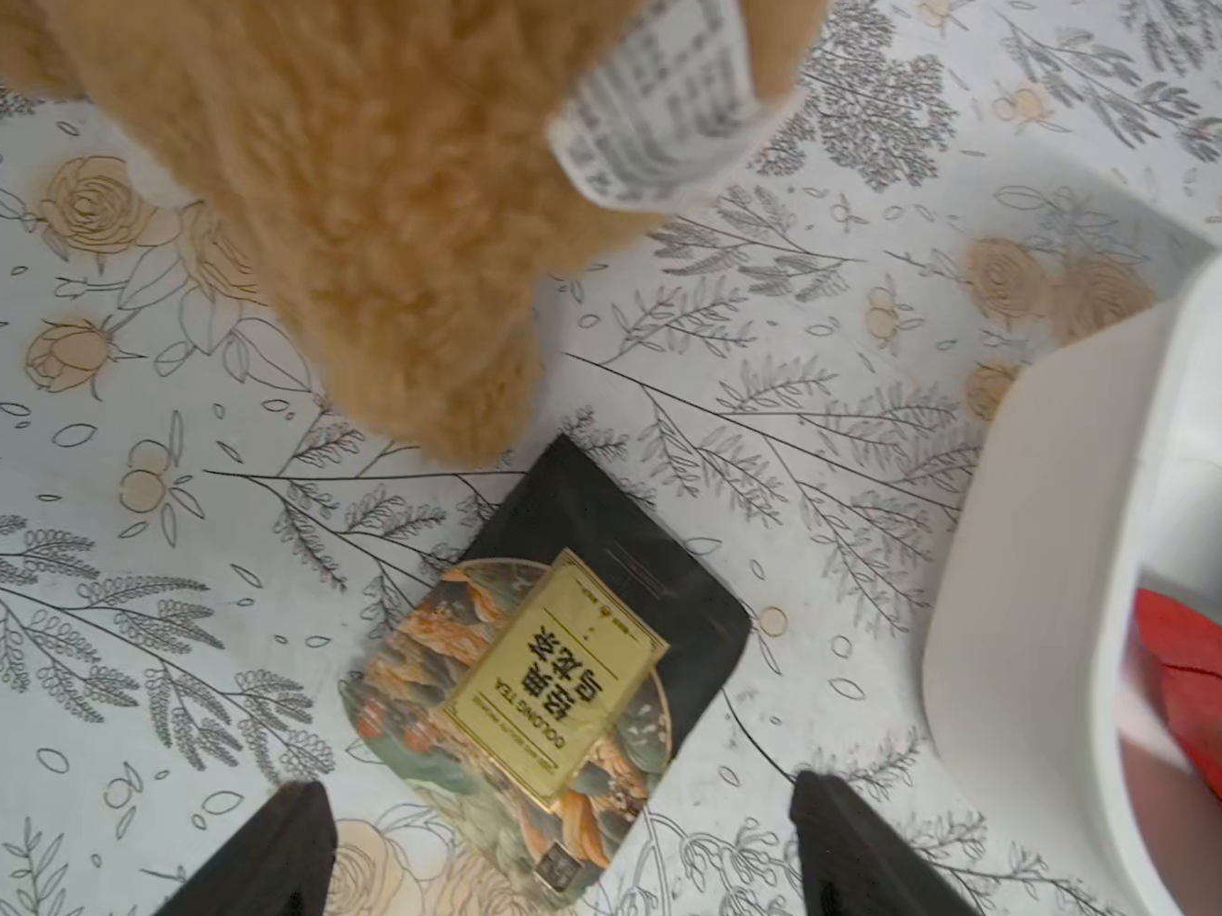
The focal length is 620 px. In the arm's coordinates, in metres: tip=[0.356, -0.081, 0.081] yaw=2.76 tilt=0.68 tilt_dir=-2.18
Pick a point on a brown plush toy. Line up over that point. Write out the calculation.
Brown plush toy: pixel (345, 138)
Going straight down, the gripper lands at: (503, 715)
Gap right in the image ≈ -0.029 m
Gap up in the image ≈ 0.078 m
Image right, in the arm's axes = (cos(yaw), sin(yaw)) = (cos(2.76), sin(2.76)) = (-0.928, 0.372)
Image up, in the arm's axes = (-sin(yaw), cos(yaw)) = (-0.372, -0.928)
Move = gap right × image right + gap up × image up = -0.029 × (-0.928, 0.372) + 0.078 × (-0.372, -0.928) = (-0.002, -0.083) m
Target = tip + move = (0.356, -0.081) + (-0.002, -0.083) = (0.354, -0.164) m
Distance to move = √((-0.002)² + (-0.083)²) = 0.083 m
Lined up to begin with (within 0.02 m)? 0.083 ≥ 0.02, so no
